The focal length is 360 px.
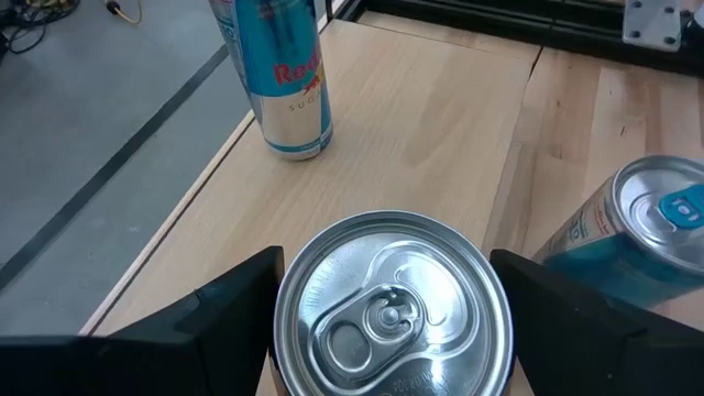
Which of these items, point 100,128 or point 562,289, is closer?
point 562,289

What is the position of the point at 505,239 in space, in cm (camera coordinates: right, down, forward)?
(11.7, 2.9, 27.6)

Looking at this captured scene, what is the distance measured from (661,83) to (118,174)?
1598 mm

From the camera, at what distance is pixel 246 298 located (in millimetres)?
77

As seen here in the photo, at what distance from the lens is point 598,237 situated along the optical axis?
14.6cm

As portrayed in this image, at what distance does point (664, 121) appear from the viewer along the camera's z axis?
12.82 inches

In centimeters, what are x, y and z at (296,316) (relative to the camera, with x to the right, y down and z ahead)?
(-1.4, 2.7, 8.4)

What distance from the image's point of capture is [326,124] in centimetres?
25.3

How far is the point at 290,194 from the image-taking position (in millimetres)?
253

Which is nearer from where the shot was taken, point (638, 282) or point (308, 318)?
point (308, 318)

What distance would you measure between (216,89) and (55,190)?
738 mm

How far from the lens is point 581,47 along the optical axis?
14.62 inches

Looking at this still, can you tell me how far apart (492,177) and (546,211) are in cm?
7.1

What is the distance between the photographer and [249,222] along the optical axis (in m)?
0.24

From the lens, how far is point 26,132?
1.51m

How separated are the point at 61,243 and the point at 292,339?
1535mm

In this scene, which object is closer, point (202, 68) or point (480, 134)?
point (480, 134)
